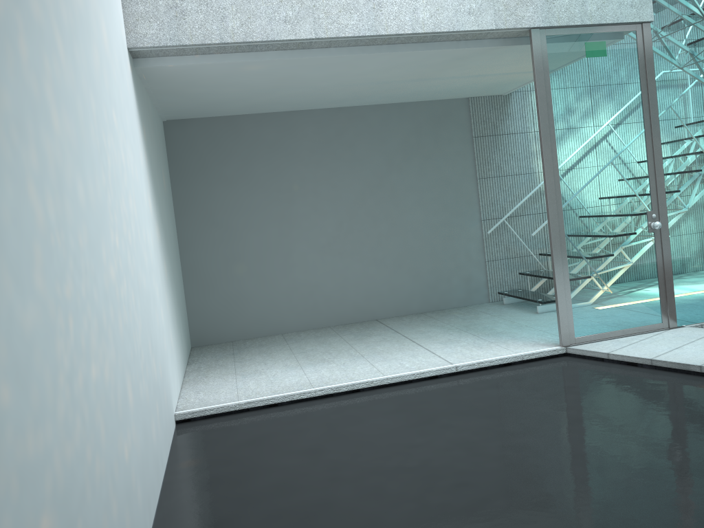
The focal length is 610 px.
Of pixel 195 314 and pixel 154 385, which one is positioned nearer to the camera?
pixel 154 385

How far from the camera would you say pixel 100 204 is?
2.03 meters

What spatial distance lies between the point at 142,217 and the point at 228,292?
2.42m

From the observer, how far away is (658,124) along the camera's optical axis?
4.05m

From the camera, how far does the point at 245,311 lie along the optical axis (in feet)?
18.0

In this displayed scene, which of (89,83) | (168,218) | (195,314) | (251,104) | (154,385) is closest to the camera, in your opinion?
(89,83)

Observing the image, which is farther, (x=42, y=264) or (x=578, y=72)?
(x=578, y=72)

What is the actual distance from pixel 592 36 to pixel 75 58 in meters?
3.25

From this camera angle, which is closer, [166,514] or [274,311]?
[166,514]

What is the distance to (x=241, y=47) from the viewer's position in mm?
3546

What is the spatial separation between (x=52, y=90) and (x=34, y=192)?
15.8 inches

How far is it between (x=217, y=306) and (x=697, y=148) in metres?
3.95

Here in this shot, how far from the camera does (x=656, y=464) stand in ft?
7.53

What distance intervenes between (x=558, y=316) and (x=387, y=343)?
131cm

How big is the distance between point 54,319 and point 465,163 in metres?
4.96

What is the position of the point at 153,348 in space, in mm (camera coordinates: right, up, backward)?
(-945, -505, -2903)

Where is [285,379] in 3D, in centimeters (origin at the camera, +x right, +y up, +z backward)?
(-43, -88, -393)

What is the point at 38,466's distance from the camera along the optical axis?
3.69 ft

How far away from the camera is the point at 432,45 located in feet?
12.8

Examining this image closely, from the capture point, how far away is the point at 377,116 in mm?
5694

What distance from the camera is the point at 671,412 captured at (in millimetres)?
2794

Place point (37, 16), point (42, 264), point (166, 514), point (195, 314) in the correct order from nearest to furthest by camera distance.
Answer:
point (42, 264) < point (37, 16) < point (166, 514) < point (195, 314)

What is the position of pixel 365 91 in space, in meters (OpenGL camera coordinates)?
(0.11, 1.25, -5.01)
